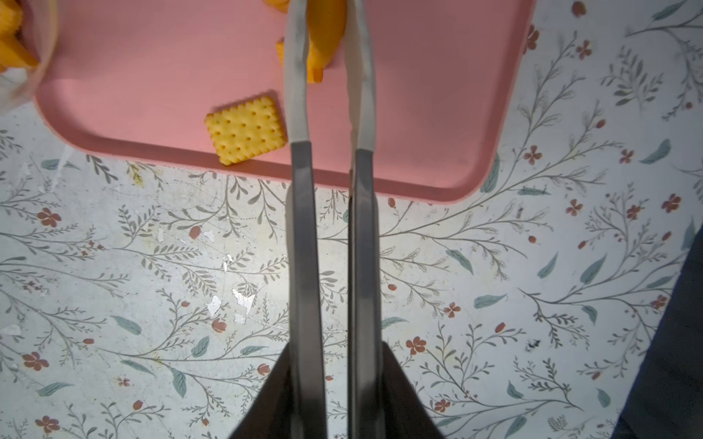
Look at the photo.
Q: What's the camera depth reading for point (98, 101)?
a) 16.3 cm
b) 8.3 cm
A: a) 16.3 cm
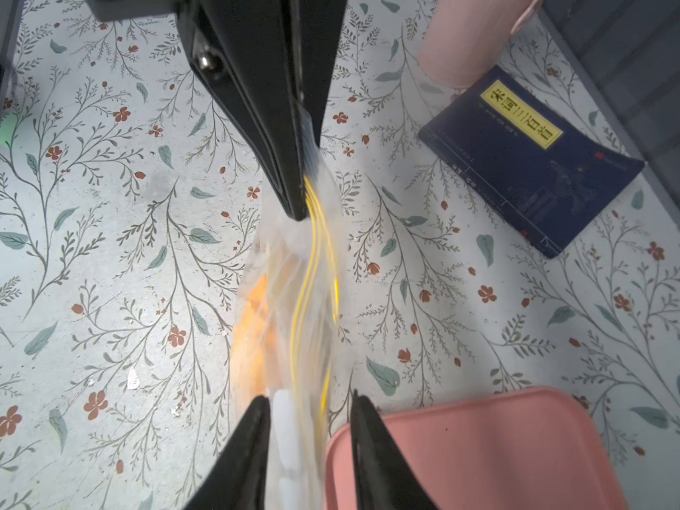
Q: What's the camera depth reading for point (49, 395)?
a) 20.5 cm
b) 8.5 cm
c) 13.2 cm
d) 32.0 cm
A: a) 20.5 cm
